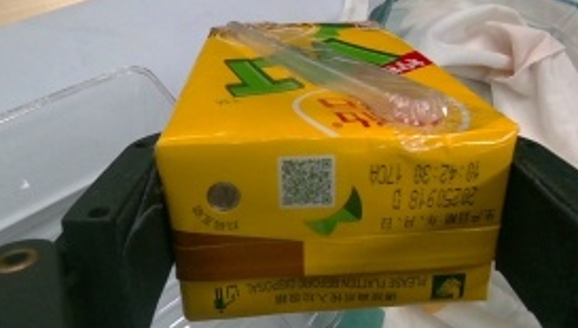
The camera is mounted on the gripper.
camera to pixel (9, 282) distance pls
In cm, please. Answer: Approx. 6.1 cm.
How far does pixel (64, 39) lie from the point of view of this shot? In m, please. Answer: Approx. 0.336 m.
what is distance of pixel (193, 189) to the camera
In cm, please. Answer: Approx. 7.9 cm.
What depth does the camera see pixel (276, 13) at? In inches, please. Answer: Approx. 15.7 in.
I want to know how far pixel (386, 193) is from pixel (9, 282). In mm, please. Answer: Approx. 57 mm.
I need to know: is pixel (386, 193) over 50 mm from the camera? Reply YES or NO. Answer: YES.
